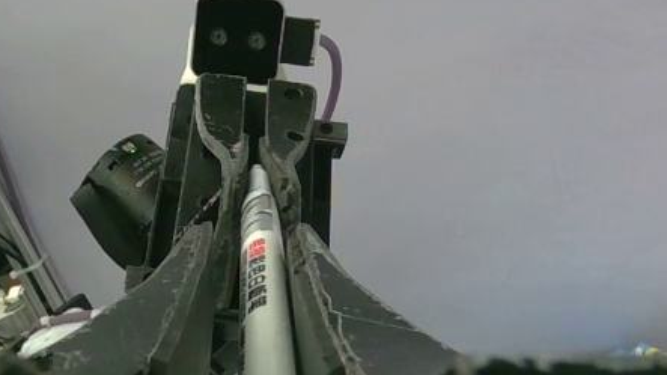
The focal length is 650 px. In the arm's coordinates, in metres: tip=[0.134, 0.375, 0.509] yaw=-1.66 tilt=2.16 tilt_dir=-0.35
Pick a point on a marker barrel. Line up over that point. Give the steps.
Marker barrel: at (262, 326)
Going straight down, the gripper lands at: (257, 252)
Offset right in the picture: about 0.001 m
Offset up in the picture: about -0.029 m
Picture right, in the arm's axes = (cos(yaw), sin(yaw)) = (cos(-1.66), sin(-1.66)) = (-0.089, -0.996)
Picture up, in the arm's axes = (-sin(yaw), cos(yaw)) = (0.996, -0.089)
Move = offset right * picture right + offset up * picture up = 0.001 * (-0.089, -0.996) + (-0.029) * (0.996, -0.089) = (-0.029, 0.002) m
Goal = tip + move = (0.134, 0.375) + (-0.029, 0.002) = (0.105, 0.377) m
Distance to move = sqrt((-0.029)^2 + 0.002^2) = 0.029 m
Lined up to begin with (within 0.02 m)? 0.029 >= 0.02, so no
